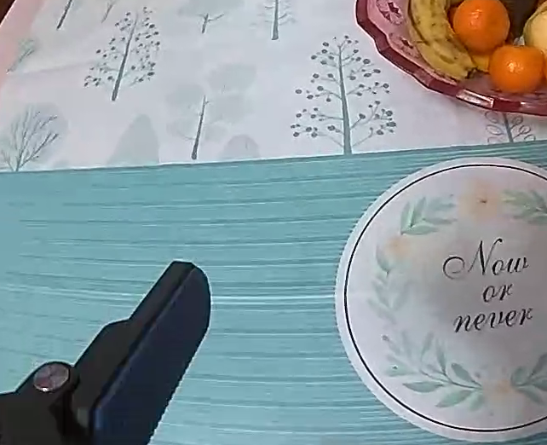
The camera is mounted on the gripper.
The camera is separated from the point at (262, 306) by 36.7 centimeters.
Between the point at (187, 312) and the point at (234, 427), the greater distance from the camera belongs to the point at (234, 427).
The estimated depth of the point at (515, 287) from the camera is 32.6 centimeters.
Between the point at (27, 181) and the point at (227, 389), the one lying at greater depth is the point at (27, 181).
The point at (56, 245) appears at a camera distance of 43.1 centimeters.
